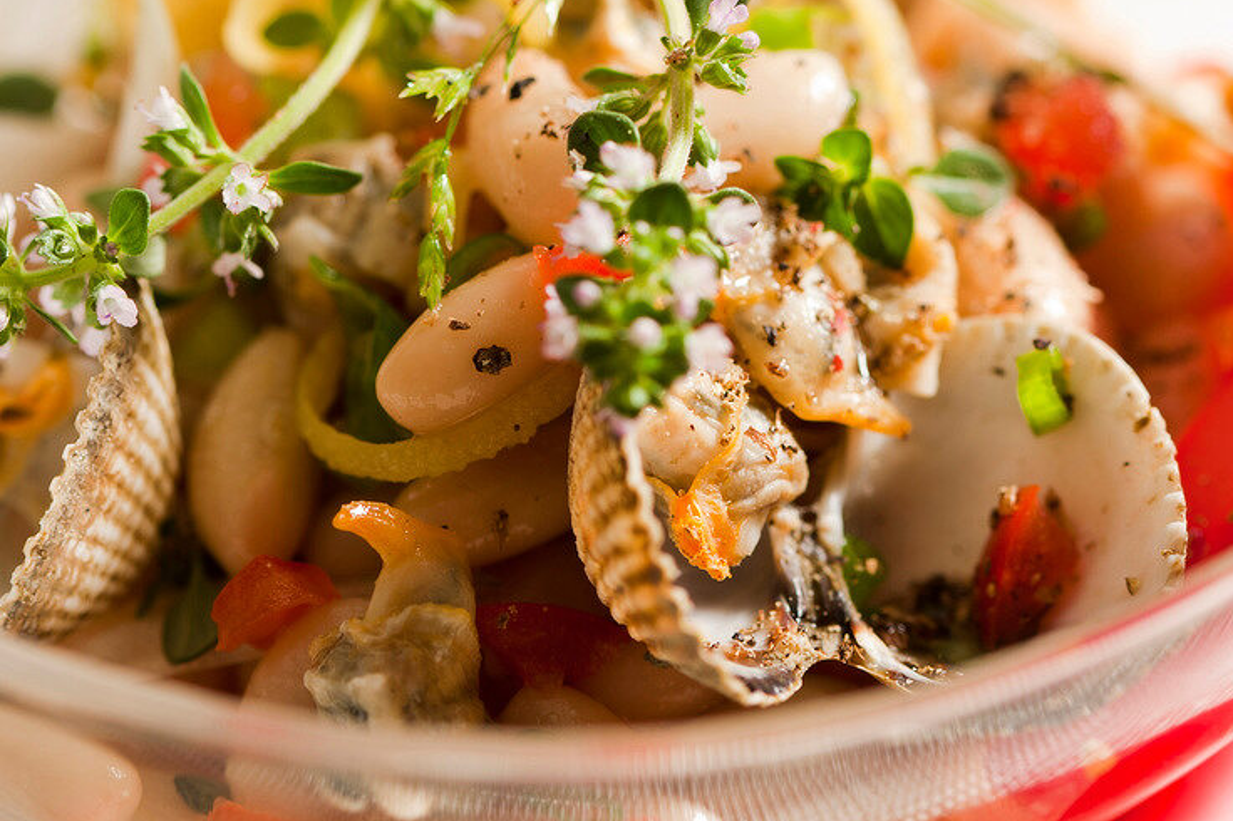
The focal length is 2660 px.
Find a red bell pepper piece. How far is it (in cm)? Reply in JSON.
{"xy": [1021, 567], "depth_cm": 19.1}
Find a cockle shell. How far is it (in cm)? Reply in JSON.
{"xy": [895, 516], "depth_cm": 19.9}
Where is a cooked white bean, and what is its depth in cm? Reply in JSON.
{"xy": [253, 458], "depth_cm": 19.3}
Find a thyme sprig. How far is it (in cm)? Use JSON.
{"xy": [650, 206], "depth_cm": 15.4}
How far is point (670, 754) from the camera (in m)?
0.151
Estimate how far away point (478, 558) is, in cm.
18.5
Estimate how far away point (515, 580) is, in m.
0.187
